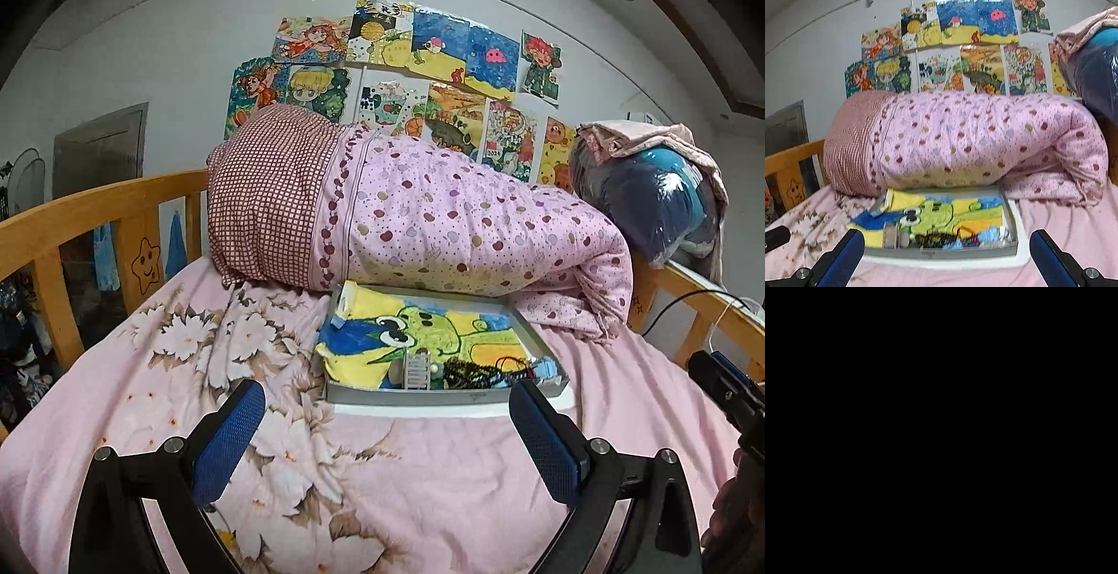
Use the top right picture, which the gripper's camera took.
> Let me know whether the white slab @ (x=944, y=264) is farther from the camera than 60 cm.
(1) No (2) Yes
(1)
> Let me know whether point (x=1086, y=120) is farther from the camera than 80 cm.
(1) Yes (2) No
(2)
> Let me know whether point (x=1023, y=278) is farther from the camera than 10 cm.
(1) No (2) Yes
(2)
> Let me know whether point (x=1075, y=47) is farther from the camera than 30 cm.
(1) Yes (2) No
(1)
